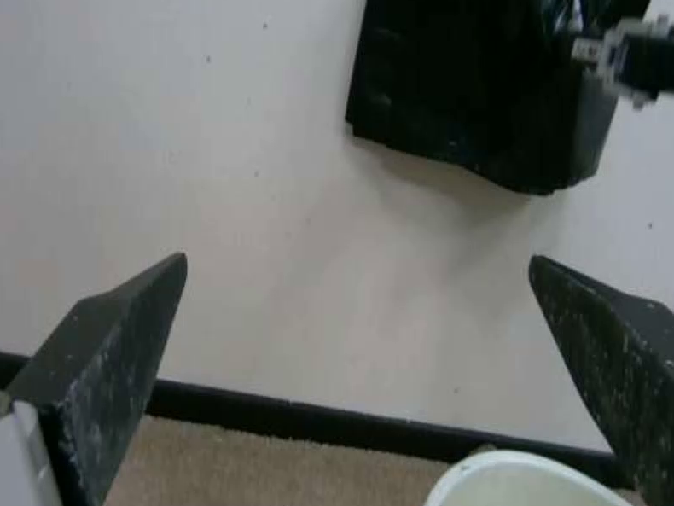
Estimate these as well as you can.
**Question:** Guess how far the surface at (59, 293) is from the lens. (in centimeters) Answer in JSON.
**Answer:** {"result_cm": 56.6}

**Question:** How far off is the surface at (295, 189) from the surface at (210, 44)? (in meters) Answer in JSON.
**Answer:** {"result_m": 0.162}

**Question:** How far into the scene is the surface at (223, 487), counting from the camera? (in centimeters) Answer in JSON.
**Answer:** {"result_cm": 59.5}

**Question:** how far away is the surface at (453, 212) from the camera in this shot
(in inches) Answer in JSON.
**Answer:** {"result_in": 22.2}

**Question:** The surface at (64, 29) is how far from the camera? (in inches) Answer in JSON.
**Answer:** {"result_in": 17.9}

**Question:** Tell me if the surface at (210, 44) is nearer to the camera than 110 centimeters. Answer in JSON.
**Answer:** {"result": true}

